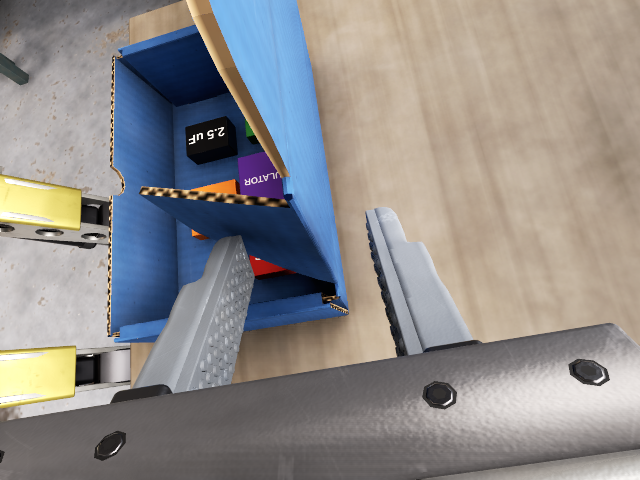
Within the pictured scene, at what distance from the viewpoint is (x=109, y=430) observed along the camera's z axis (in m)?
0.063

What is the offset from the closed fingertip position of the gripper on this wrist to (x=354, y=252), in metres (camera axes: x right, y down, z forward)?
(0.030, 0.007, 0.140)

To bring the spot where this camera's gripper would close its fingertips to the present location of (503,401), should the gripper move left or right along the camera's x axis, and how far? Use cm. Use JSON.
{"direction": "right", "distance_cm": 3.0}

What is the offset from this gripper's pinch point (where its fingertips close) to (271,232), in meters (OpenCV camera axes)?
(-0.012, -0.004, -0.019)

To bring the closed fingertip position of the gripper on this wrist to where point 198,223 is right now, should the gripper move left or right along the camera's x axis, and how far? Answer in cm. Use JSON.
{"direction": "left", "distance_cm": 4.3}

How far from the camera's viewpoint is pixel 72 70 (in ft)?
5.036

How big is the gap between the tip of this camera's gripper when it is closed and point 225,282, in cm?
4.1

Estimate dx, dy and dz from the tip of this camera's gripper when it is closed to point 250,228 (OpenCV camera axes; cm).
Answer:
(-1.9, -0.6, -1.6)

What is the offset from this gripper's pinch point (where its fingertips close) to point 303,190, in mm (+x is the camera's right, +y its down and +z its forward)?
(0, -16, -37)

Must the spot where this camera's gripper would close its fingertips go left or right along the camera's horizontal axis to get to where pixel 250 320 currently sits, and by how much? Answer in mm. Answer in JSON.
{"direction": "left", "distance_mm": 35}

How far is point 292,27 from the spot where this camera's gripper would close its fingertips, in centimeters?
10.7

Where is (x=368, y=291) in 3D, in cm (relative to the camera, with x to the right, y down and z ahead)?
(3.5, 3.7, 28.3)

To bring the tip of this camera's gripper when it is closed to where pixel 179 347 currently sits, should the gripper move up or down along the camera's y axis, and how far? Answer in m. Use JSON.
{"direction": "down", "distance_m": 0.025}

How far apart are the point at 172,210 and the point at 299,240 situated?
49 millimetres

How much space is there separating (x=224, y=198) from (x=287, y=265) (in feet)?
0.288

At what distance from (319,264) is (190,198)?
6.7cm

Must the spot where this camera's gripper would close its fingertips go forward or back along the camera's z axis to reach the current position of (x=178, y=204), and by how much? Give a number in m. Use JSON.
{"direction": "back", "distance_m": 0.022}

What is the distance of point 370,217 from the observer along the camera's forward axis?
14.0 centimetres

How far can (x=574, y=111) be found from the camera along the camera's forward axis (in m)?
0.281

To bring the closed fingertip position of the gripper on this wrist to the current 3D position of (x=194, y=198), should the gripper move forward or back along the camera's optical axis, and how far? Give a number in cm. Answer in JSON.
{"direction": "back", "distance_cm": 3.4}
